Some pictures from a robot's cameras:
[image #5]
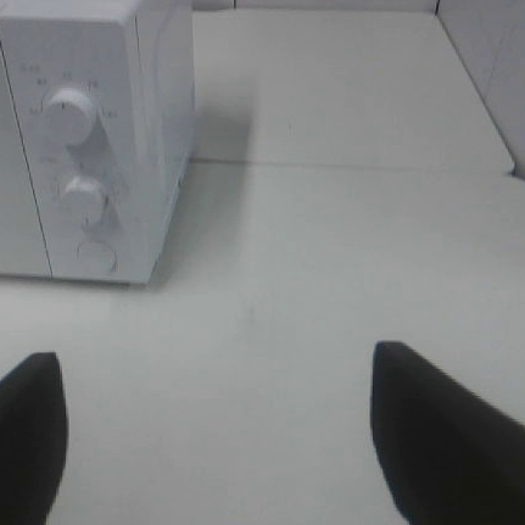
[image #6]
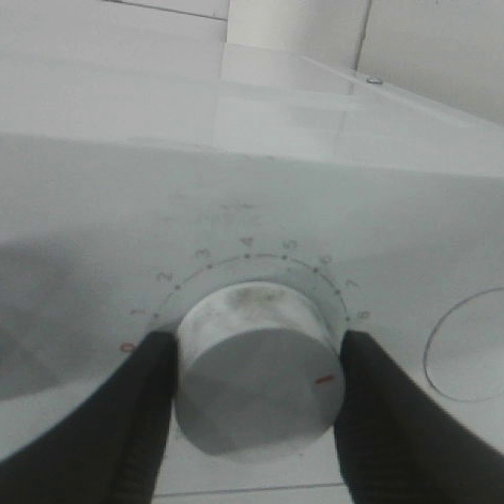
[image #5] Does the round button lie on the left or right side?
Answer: left
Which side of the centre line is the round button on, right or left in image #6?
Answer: right
